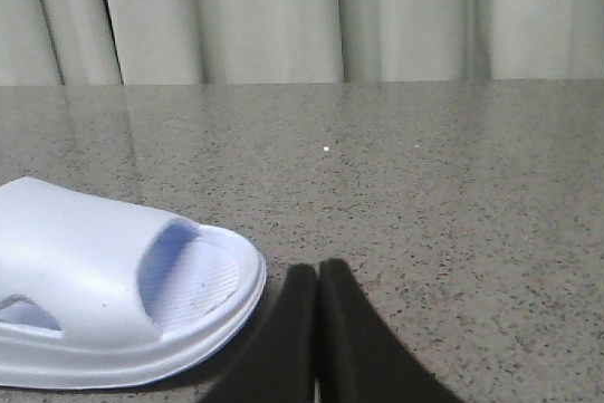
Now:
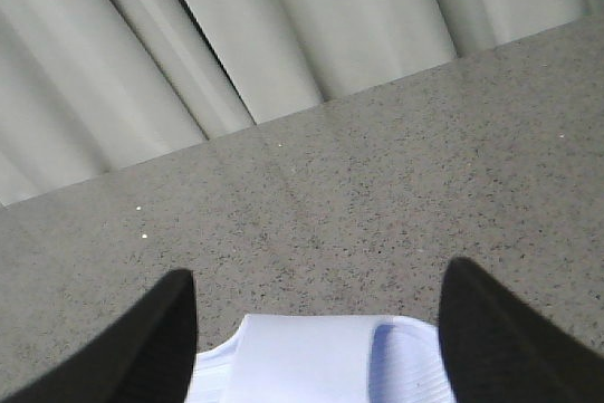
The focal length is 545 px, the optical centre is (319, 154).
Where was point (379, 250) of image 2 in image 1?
[209, 192]
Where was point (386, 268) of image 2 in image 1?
[210, 206]
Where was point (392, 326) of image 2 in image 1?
[196, 234]
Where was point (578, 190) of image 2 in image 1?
[419, 183]
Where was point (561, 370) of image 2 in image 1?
on the gripper
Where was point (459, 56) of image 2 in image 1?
[345, 80]
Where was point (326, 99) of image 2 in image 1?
[206, 82]
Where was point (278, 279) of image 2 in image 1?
hidden
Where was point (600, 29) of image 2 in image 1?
[470, 90]
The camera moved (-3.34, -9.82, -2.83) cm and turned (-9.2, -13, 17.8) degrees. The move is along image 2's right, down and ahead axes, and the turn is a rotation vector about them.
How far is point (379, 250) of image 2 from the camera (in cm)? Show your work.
In image 1: (209, 192)
Lens distortion: small
With the camera's turn undone = (209, 192) rotated by (9.2, 13, -17.8) degrees = (336, 118)
Shift in y = 118 − 250 = -132 px
Pixels from centre = 118 − 154 = -36 px
Depth = (focal length × move down − pixels from centre × move ahead) ÷ shift = (545 × (-9.82) − (-36) × (-2.83)) ÷ (-132) = (-5351.9 − 101.88) ÷ (-132) = -5453.78 ÷ (-132) = 41.3 cm
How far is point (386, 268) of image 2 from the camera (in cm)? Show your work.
In image 1: (210, 206)
Lens distortion: small
With the camera's turn undone = (210, 206) rotated by (9.2, 13, -17.8) degrees = (341, 130)
Shift in y = 130 − 268 = -138 px
Pixels from centre = 130 − 154 = -24 px
Depth = (focal length × move down − pixels from centre × move ahead) ÷ shift = (545 × (-9.82) − (-24) × (-2.83)) ÷ (-138) = (-5351.9 − 67.92) ÷ (-138) = -5419.82 ÷ (-138) = 39.3 cm
